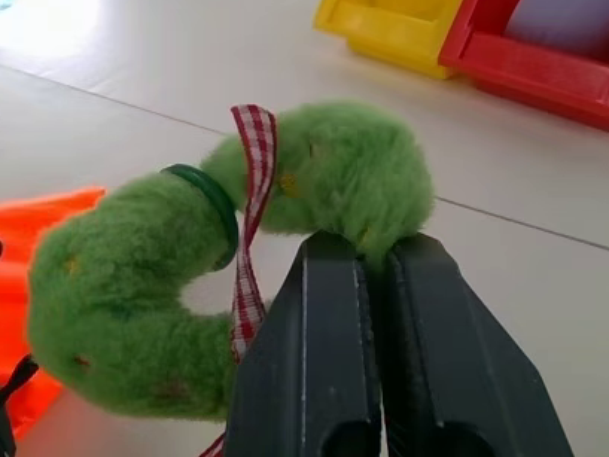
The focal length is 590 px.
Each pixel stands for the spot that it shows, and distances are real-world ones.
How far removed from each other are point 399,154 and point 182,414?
55mm

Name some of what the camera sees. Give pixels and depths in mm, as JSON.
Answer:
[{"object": "red checked ribbon", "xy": [252, 212], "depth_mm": 103}, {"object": "green fuzzy wreath-shaped ornament", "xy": [213, 261], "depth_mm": 108}]

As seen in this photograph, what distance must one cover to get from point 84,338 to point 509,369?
0.06m

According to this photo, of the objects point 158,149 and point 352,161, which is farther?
point 158,149

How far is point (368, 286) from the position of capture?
8.8 cm

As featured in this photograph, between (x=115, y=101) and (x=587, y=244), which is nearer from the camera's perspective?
(x=587, y=244)

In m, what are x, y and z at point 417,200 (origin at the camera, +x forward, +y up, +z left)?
(0.091, 0.004, -0.017)

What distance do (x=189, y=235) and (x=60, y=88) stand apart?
0.48 meters

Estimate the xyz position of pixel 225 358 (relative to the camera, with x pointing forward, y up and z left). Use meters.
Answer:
(0.095, -0.021, 0.013)

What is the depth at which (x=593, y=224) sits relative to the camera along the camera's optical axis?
28.4 cm

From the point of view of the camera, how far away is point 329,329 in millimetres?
70

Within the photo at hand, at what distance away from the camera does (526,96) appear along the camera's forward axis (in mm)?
374

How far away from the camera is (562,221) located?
0.949ft

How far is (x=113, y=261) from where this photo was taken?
0.10 m

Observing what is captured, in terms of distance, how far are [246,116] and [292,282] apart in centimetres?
3.2

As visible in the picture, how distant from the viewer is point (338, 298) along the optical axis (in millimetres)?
76

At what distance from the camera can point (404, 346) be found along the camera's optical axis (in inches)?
2.76

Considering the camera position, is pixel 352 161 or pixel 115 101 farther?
pixel 115 101
